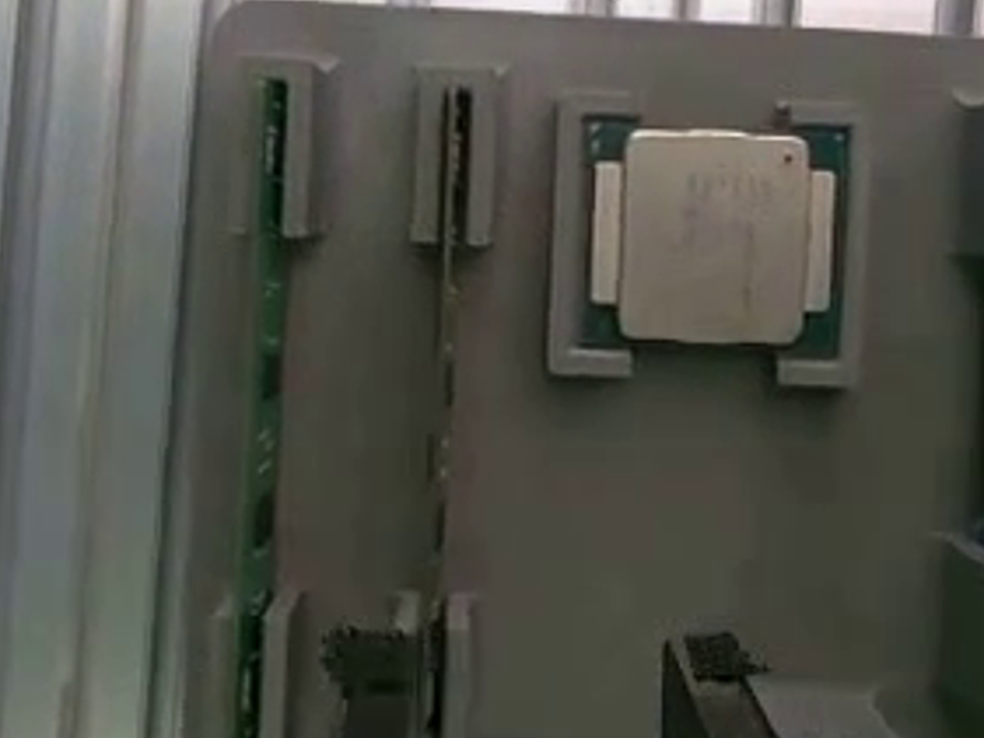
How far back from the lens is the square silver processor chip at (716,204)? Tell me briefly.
28.0 cm, roughly.
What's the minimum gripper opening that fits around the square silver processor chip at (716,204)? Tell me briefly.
Around 3.8 cm, I'd say.
